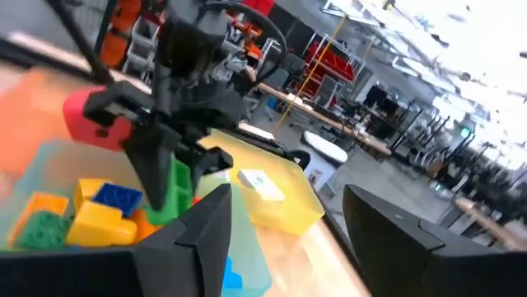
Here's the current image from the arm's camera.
Question: Is the target, the small green brick at pixel x=43, y=234, left or right of where the fingers are? Tell me briefly.
Answer: Confirmed: left.

Question: Along the tool's pointing axis, how far past the tip is the small blue brick at pixel x=116, y=196 in meters? Tell me briefly.
Answer: Approx. 0.163 meters.

Question: Please report the up or down distance, in the wrist camera image, between the gripper's pointing line and the small green brick at pixel x=43, y=234. Answer in meters. Tell me briefly.
Answer: About 0.096 meters down.

Question: Robot, how far forward along the approach axis is the small green brick at pixel x=43, y=234 from your fingertips in meters? Tell me briefly.
Answer: Looks like 0.098 meters.

